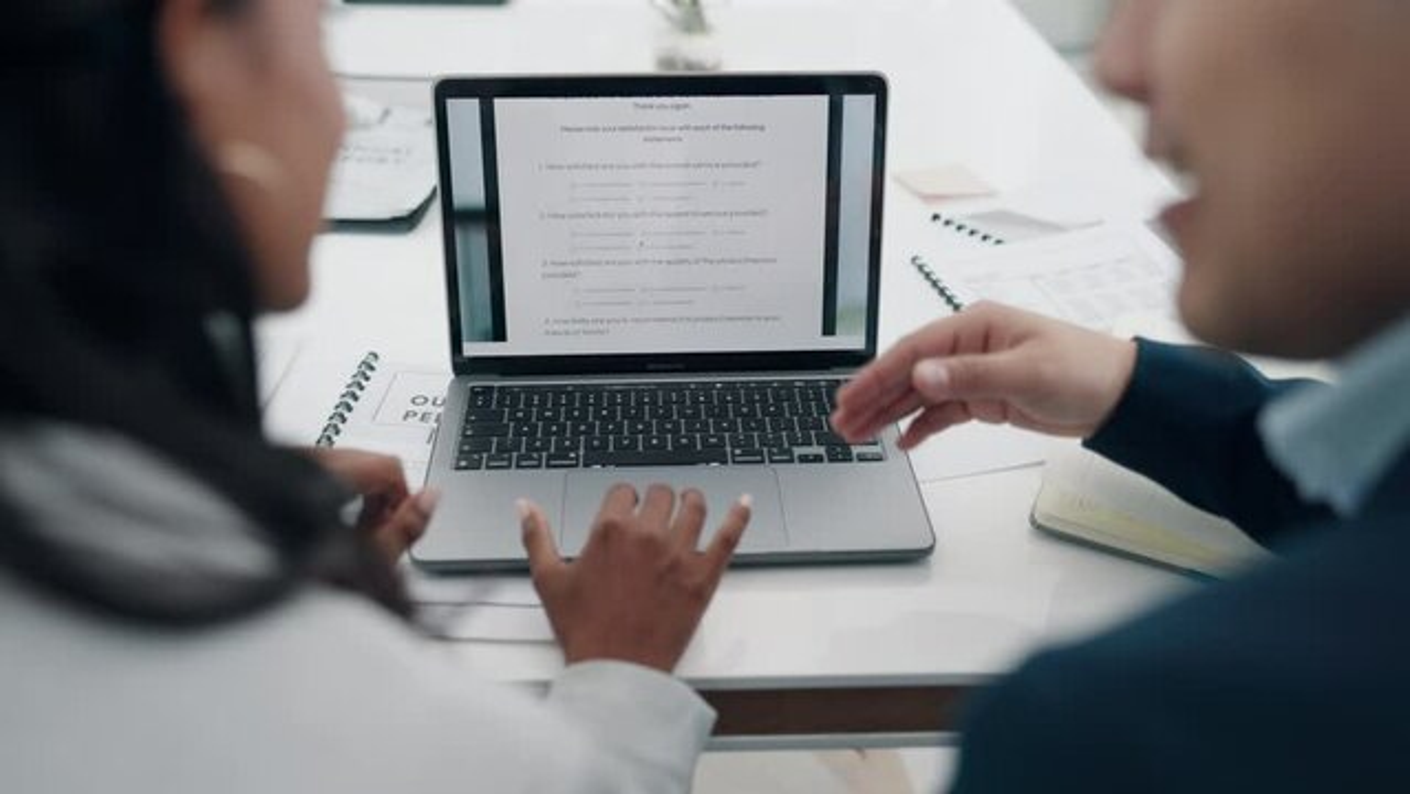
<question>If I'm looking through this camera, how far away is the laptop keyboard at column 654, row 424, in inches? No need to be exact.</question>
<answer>57 in from the camera.</answer>
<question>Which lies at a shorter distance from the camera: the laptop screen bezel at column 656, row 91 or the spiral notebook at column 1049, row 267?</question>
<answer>Pretty sure it's the laptop screen bezel.</answer>
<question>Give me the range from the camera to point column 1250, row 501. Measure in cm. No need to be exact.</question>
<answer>136 cm, roughly.</answer>
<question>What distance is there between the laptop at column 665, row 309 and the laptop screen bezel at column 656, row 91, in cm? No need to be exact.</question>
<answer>About 15 cm, straight-line.</answer>
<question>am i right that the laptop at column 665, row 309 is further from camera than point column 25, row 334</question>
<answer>Yes</answer>
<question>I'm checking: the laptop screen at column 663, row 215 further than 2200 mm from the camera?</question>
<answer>No</answer>
